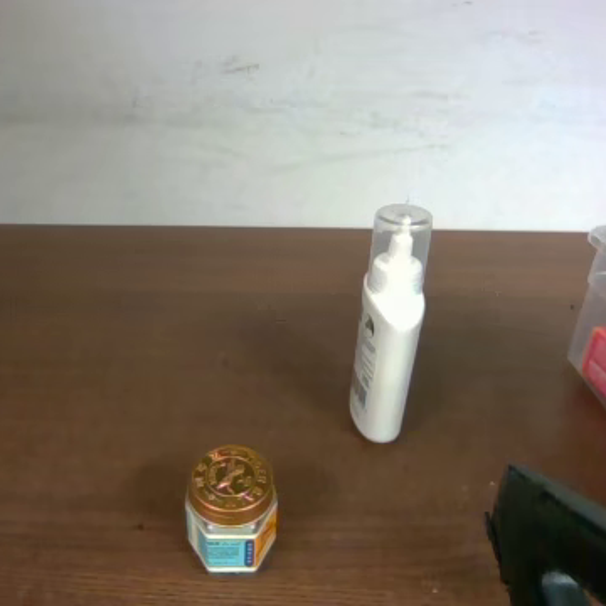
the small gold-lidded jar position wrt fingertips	Left: 0.3 cm / down: 11.9 cm / forward: 11.3 cm.
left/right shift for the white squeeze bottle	Right: 8.4 cm.
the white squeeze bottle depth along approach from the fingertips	19.2 cm.
